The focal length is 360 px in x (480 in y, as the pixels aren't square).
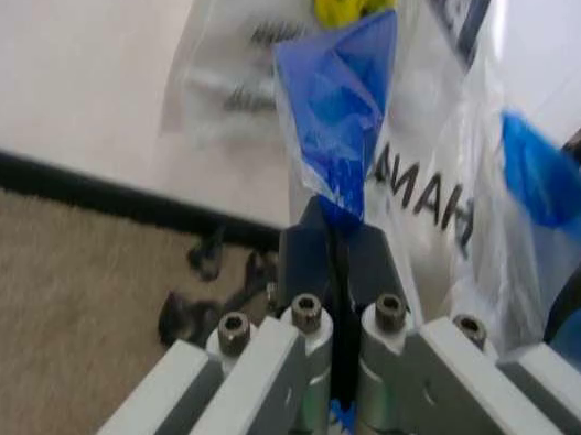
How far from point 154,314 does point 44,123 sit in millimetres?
228

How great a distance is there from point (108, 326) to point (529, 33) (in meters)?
0.633

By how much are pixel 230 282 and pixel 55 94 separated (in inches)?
12.23

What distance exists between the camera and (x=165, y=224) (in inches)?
22.21

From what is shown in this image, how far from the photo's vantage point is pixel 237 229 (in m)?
0.604

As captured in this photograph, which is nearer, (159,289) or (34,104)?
(34,104)

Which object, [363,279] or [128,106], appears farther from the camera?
[128,106]

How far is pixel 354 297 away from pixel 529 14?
52.0cm

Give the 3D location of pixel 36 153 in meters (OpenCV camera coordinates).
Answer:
(-0.326, -0.062, 0.459)

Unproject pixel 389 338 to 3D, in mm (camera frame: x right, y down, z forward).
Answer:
(23, 21, 84)

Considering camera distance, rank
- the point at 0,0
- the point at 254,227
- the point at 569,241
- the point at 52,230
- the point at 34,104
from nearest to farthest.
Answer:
the point at 569,241, the point at 0,0, the point at 34,104, the point at 52,230, the point at 254,227

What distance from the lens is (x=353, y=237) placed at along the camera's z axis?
0.112 m

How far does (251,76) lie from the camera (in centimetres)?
39.5

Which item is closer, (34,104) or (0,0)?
(0,0)

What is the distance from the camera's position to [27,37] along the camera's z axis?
1.237 ft

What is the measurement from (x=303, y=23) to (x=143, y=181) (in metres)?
0.286

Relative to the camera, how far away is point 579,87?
1.814 feet

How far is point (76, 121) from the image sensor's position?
442mm

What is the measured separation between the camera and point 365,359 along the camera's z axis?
0.088 m

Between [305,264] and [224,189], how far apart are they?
1.515ft

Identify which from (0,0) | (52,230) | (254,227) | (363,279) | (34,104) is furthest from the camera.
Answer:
(254,227)

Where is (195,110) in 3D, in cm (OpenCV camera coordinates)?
(-10.0, -8.5, 38.1)

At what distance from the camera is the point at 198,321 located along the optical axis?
525mm
